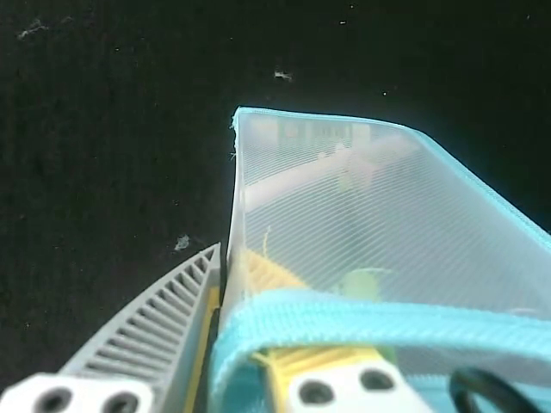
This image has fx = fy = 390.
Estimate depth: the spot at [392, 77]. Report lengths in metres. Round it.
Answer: Approx. 0.28m.
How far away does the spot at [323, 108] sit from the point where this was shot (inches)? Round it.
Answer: Approx. 11in.
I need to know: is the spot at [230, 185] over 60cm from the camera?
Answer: No.
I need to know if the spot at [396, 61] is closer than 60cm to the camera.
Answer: Yes.
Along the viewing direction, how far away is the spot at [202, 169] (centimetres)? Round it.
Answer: Approx. 28cm.
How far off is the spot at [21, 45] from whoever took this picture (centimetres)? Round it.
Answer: Approx. 30cm.
